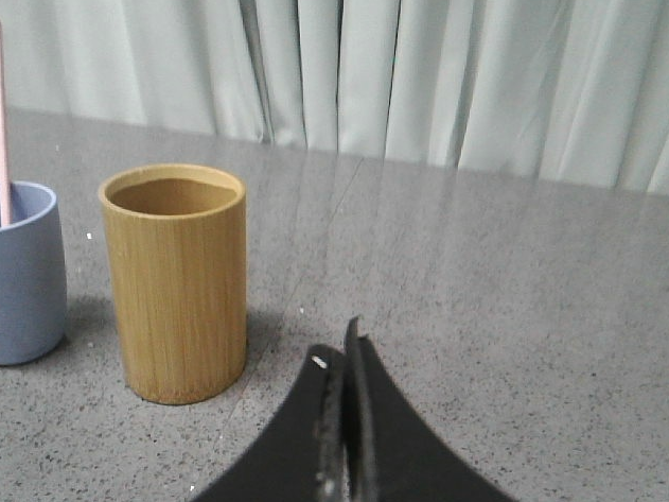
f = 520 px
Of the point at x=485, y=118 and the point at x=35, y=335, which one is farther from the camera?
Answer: the point at x=485, y=118
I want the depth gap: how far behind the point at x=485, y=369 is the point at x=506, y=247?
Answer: around 17.0 cm
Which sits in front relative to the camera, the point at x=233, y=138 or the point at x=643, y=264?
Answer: the point at x=643, y=264
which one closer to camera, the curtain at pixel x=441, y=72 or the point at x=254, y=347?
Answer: the point at x=254, y=347
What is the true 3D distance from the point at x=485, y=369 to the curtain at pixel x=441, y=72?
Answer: around 46.9 cm
